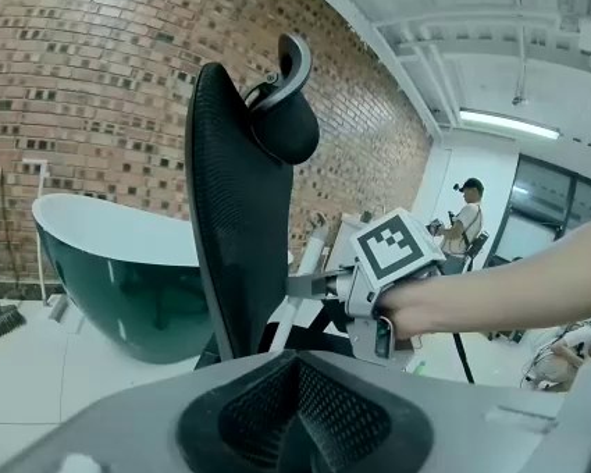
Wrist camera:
Q1. Calculate the distance from the point at <433, 135> to the point at <167, 345>. Report lengths in m.
A1. Roughly 4.0 m.

Q2. Distance between the point at <167, 305> and the point at <394, 125> please
Report lengths in m.
A2. Roughly 2.6 m.

Q3. Could you estimate how far the point at <167, 305> is from the camera (m)?
A3. Roughly 0.6 m.

Q4. Is the point at <401, 128> more than 4.3 m from where the picture was taken? True or false?
A4. False.

Q5. quick q: the point at <394, 125> under 1 m from the cam? True or false?
A5. False.

Q6. Who's farther from the camera here, the point at <433, 135> or the point at <167, 345>?
A6. The point at <433, 135>.

